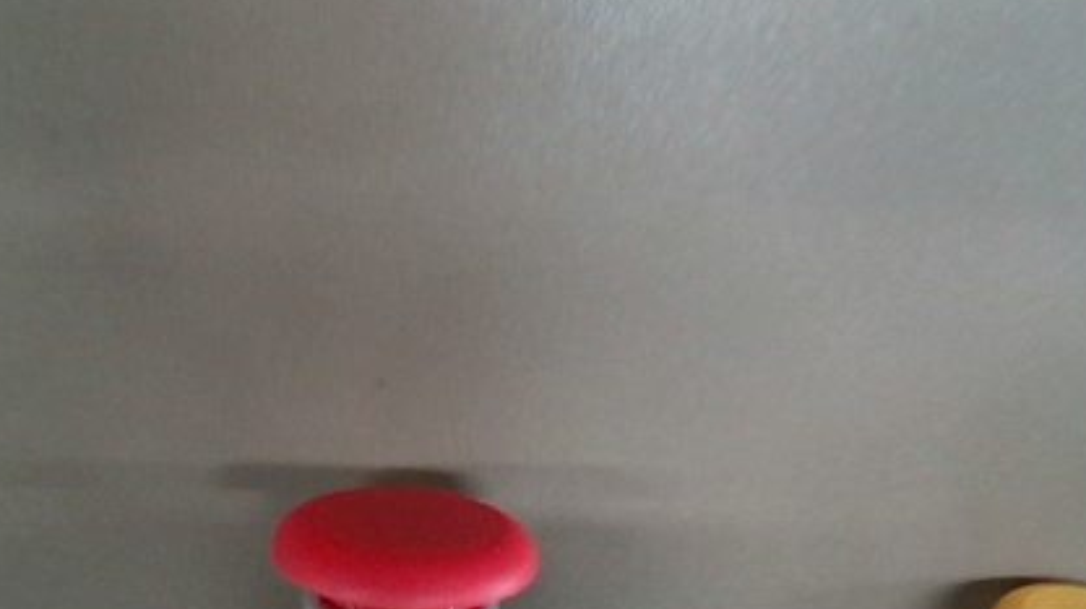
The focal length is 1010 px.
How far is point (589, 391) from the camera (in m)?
0.161
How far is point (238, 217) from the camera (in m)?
0.147
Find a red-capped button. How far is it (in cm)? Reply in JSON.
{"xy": [402, 553], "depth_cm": 13.5}
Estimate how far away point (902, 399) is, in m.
0.166
